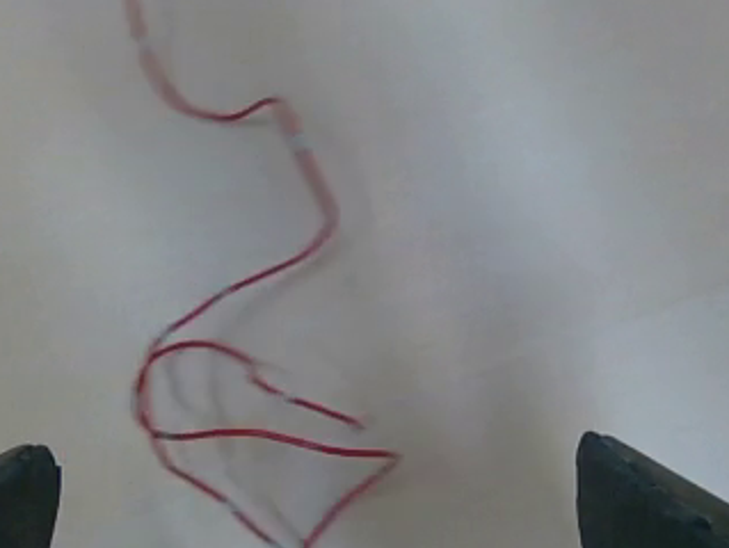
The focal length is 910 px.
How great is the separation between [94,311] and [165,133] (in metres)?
0.047

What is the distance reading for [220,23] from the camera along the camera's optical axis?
8.68 inches

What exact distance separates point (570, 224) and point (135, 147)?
4.13 inches

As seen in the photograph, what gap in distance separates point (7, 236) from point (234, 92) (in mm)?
67

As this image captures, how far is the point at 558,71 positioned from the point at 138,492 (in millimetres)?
140

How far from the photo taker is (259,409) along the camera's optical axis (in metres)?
0.213

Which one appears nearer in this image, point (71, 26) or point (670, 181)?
point (670, 181)

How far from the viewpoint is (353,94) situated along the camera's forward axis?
215 mm

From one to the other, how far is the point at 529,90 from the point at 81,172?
10.9cm

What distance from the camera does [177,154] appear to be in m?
0.220

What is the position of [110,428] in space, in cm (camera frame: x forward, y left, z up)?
(21.8, 6.2, -3.8)

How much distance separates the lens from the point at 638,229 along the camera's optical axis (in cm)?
20.5

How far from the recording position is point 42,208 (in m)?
0.223

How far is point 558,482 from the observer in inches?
8.02

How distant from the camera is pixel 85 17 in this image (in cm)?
22.5

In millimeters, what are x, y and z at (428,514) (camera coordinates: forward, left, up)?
(207, -15, -56)

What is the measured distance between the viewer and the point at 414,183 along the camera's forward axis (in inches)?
8.35

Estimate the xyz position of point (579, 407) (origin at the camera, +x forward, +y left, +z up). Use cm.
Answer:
(20.4, -4.9, -3.0)

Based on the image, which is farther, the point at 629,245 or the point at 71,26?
the point at 71,26

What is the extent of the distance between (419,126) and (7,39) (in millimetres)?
105
